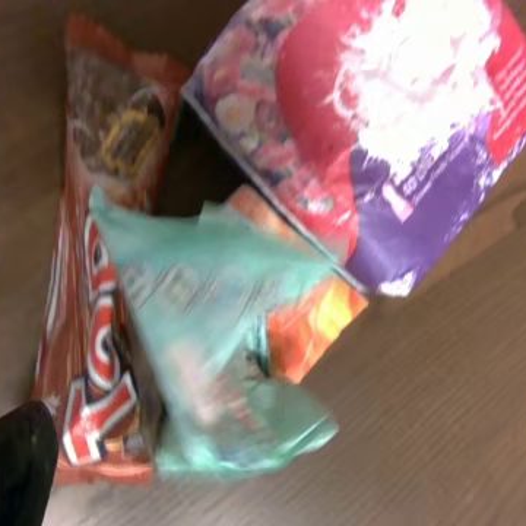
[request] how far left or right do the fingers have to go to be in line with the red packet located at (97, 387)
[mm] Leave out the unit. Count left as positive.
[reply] 63
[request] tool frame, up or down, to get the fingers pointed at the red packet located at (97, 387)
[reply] down
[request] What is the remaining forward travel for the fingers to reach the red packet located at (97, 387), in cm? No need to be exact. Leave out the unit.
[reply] 6
